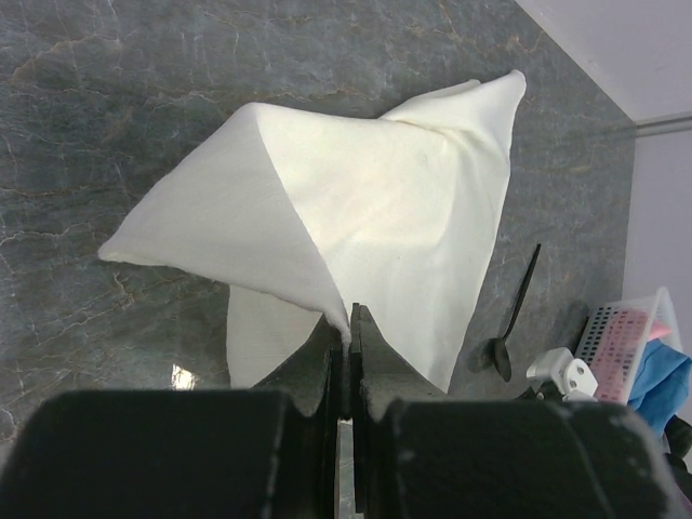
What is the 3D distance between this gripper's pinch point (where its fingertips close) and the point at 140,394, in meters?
0.116

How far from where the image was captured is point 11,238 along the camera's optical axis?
0.730 ft

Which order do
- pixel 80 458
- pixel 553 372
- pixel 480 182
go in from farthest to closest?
pixel 480 182
pixel 553 372
pixel 80 458

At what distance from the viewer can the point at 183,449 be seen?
0.031 m

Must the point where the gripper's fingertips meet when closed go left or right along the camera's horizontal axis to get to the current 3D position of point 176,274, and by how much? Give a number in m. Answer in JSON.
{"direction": "left", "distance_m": 0.115}

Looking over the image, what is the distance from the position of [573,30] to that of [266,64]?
0.507 meters

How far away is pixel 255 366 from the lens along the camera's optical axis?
29.6 centimetres

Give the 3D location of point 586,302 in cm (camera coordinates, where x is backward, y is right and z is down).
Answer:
(-72.5, 40.4, 7.1)

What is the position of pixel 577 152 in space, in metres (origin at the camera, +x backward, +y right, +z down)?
(-0.675, 0.362, -0.174)

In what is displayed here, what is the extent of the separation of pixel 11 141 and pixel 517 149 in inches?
20.52

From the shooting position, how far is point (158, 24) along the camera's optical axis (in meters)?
0.264

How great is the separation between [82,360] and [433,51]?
41.1 centimetres

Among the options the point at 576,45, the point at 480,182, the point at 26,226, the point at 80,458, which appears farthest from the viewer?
the point at 576,45

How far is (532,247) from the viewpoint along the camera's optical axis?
23.25 inches

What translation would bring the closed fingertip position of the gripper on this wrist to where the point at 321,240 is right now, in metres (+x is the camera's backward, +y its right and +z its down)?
(-0.190, -0.023, -0.035)

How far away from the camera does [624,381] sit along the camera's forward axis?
59.3 cm

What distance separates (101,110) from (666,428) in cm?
89.9

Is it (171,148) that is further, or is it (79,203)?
(171,148)

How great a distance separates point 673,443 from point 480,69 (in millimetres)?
682

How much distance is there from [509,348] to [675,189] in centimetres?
56.1

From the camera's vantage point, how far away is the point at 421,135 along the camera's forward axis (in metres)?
0.411

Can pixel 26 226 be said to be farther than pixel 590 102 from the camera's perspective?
No

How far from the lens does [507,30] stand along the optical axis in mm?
522

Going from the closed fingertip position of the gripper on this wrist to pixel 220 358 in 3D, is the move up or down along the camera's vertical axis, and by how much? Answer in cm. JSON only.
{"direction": "down", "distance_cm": 5.1}

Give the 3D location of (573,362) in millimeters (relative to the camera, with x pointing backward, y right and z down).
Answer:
(-337, 177, 81)

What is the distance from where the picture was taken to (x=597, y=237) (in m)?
0.744

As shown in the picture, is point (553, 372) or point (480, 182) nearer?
point (553, 372)
